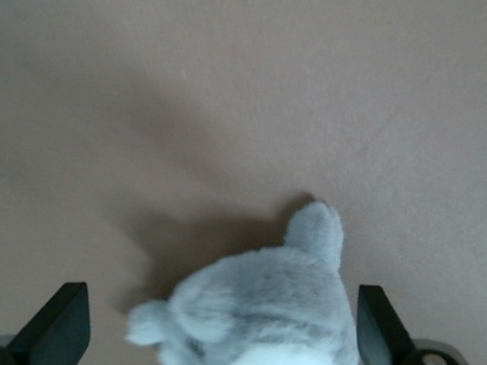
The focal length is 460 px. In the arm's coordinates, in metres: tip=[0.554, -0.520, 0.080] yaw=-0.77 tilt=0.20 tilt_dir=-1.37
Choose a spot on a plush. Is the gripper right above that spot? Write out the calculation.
Plush: at (260, 323)
Spot straight below the gripper: (207, 226)
Error right in the image ≈ 0.017 m
Error up in the image ≈ -0.021 m
Image right, in the arm's axes = (cos(yaw), sin(yaw)) = (cos(-0.77), sin(-0.77)) = (0.718, -0.696)
Image up, in the arm's axes = (-sin(yaw), cos(yaw)) = (0.696, 0.718)
Move = error right × image right + error up × image up = 0.017 × (0.718, -0.696) + (-0.021) × (0.696, 0.718) = (-0.002, -0.027) m
New position = tip + move = (0.554, -0.520) + (-0.002, -0.027) = (0.552, -0.547) m
Length of the move = √((-0.002)² + (-0.027)²) = 0.027 m
Lined up (within 0.02 m)? 0.027 ≥ 0.02, so no
